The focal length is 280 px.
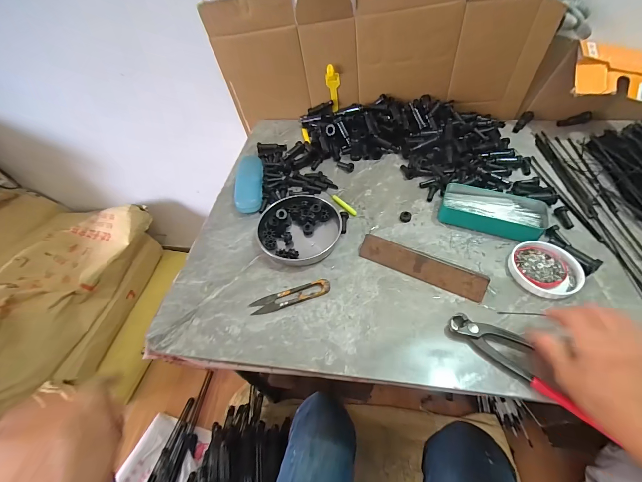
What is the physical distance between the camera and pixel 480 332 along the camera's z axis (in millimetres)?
347

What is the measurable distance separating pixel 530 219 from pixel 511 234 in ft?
0.12

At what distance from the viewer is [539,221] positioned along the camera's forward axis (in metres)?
0.44

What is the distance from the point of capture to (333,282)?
1.380 feet

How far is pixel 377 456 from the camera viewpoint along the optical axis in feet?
2.97

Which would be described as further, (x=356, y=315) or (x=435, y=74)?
(x=435, y=74)

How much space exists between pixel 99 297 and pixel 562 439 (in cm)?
156.4

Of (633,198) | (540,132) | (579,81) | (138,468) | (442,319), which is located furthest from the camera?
(138,468)

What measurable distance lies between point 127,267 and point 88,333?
0.24 meters

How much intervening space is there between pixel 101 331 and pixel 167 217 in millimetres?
604

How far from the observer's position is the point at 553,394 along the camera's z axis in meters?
0.30

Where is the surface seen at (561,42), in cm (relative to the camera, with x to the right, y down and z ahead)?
(49.0, -40.5, 56.6)

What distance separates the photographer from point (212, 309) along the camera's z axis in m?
0.41

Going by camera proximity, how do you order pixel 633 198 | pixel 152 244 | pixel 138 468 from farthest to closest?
pixel 152 244 → pixel 138 468 → pixel 633 198

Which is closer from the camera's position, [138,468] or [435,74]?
[435,74]

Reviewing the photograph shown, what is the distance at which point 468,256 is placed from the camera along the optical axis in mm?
435

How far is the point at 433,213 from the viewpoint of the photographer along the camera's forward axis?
1.633 feet

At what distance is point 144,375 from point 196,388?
24.1 centimetres

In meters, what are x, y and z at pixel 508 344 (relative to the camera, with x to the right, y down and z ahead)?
(0.238, 0.132, 0.353)

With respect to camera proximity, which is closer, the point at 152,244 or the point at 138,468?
the point at 138,468

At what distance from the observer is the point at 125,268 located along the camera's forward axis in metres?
1.03

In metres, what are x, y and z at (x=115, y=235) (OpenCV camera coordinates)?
(-0.809, -0.023, 1.096)

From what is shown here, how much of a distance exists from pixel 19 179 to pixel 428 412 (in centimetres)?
182.8
